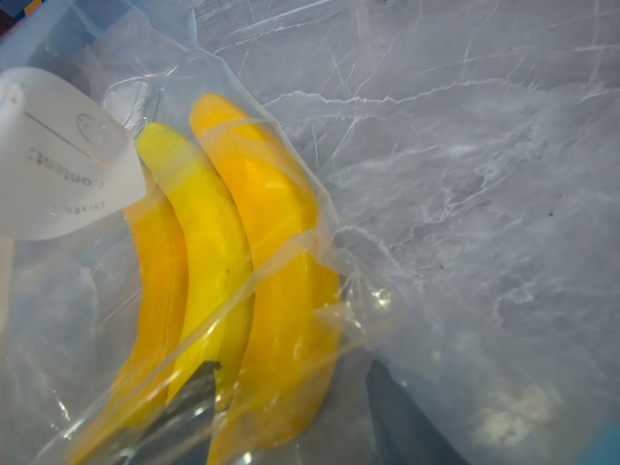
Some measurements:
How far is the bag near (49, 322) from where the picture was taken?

Approximately 6.9 inches.

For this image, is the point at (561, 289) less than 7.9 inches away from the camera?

yes

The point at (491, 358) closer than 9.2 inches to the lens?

yes

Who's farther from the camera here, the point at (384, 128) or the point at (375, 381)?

Farther: the point at (384, 128)

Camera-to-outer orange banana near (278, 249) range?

Depth: 4.2 inches.

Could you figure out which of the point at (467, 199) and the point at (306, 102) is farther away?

The point at (306, 102) is more distant.

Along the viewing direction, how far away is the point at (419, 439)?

Its depth is about 2.5 inches.

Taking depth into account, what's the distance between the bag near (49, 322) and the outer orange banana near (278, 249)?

roughly 7.7 inches

